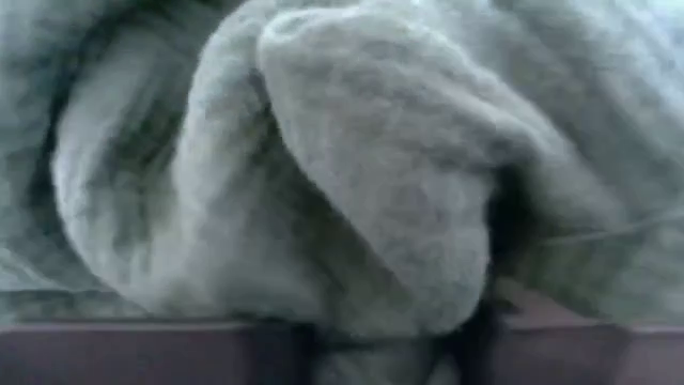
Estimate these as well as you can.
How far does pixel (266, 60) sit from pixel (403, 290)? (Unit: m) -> about 0.051 m
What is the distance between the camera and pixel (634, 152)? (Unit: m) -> about 0.074 m
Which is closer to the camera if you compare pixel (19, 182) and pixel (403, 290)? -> pixel (403, 290)
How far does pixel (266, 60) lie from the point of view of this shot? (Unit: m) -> about 0.064 m
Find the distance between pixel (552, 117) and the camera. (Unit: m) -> about 0.074 m
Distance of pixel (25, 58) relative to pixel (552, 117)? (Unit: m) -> about 0.126 m
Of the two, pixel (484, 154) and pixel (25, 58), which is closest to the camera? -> pixel (484, 154)
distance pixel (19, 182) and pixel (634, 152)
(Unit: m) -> about 0.148 m
